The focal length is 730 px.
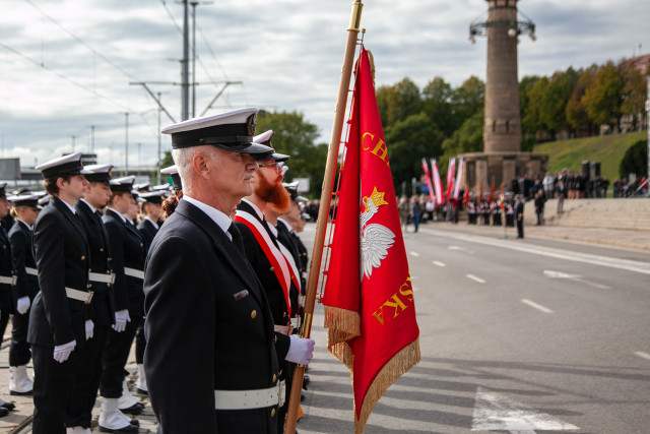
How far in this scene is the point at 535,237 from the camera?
33.3 m

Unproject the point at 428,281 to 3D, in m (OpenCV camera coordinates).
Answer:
(2.38, 1.47, 16.91)

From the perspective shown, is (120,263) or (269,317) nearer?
(269,317)

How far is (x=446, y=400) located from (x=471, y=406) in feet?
0.98

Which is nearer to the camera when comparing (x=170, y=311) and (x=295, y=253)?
(x=170, y=311)

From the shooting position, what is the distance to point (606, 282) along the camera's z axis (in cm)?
1530

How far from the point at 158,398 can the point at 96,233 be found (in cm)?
371

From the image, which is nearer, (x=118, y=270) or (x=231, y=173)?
(x=231, y=173)

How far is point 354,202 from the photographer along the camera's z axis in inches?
172

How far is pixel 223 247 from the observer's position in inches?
104

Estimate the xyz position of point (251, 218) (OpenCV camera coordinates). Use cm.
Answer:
(-43, 1, 425)

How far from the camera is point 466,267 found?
64.6 ft

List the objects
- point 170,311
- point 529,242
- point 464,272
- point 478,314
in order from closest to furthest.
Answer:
point 170,311 → point 478,314 → point 464,272 → point 529,242

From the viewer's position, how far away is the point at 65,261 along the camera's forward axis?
5.36 m

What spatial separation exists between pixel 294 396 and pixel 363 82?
1.89 meters

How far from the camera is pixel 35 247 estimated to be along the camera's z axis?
5395 mm

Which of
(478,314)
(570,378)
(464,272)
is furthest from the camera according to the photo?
(464,272)

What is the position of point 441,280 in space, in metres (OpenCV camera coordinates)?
(2.70, 1.46, 17.05)

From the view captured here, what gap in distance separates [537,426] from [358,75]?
3326 millimetres

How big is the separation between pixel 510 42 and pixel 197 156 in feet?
187

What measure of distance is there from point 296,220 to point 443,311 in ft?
16.6

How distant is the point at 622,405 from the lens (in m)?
6.45

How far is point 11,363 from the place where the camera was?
728 cm
